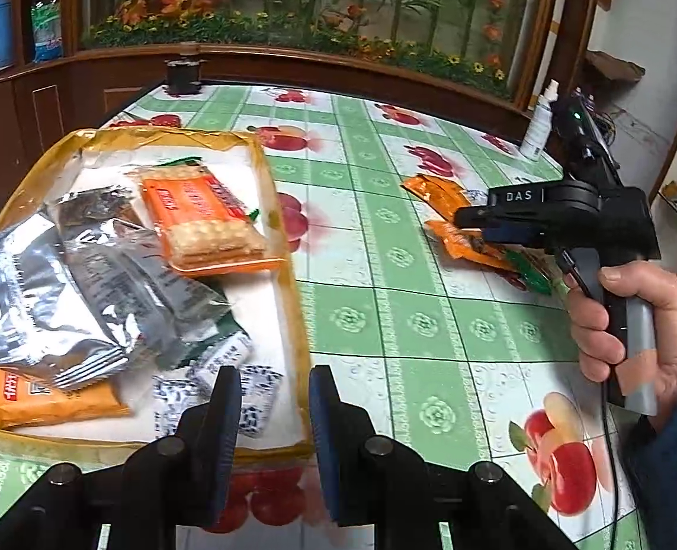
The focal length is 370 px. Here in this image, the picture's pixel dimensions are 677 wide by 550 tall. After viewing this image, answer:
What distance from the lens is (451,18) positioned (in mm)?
1131

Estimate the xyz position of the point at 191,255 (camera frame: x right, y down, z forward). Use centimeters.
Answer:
(-7.7, -1.1, 18.1)

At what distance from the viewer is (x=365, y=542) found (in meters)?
0.133

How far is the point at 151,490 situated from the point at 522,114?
1.643 meters

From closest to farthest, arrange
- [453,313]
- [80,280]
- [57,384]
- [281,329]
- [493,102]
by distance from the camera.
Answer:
[57,384] → [80,280] → [281,329] → [453,313] → [493,102]

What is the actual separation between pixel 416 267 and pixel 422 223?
71mm

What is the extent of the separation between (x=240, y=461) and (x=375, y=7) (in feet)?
4.717

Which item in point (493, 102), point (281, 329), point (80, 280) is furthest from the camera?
point (493, 102)

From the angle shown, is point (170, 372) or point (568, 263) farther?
point (568, 263)

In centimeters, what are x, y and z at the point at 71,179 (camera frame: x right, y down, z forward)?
(-24.1, -9.2, 26.2)

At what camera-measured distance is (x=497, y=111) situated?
1.283 m

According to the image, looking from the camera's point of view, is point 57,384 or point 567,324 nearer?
point 57,384

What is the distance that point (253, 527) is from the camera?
0.128m

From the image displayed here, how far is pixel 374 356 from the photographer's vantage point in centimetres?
21.5

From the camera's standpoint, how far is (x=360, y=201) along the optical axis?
34.5 cm

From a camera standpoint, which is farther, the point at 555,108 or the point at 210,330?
the point at 555,108

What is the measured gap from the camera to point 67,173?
0.835 ft

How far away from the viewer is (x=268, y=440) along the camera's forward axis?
0.155 metres

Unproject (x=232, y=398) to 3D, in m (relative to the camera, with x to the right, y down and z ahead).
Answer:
(-0.031, 0.037, 0.102)

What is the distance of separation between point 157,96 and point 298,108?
23.4 centimetres

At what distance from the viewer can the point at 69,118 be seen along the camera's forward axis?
1.043 m

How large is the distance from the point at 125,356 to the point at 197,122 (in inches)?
15.22

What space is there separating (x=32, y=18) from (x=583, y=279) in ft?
5.522
